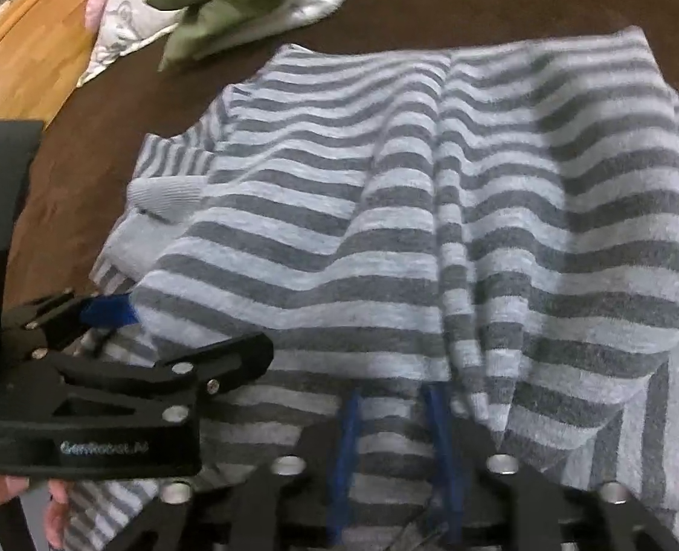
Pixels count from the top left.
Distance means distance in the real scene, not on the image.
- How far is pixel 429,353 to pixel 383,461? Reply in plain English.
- The segment joining pixel 429,353 and pixel 383,461 has a length of 0.037 m.
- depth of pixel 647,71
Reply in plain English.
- Judging by eye, pixel 647,71 is 0.096 m from the camera.
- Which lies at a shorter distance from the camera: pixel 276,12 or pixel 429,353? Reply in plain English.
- Comparing how far pixel 276,12 and pixel 429,353 are from the camera, the nearer is pixel 429,353.
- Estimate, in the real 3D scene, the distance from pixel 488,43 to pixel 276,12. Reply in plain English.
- The distance separating pixel 488,43 and pixel 276,12 is roughly 0.233 m.
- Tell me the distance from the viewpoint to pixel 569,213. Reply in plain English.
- Pixel 569,213 is at a depth of 0.121 m.
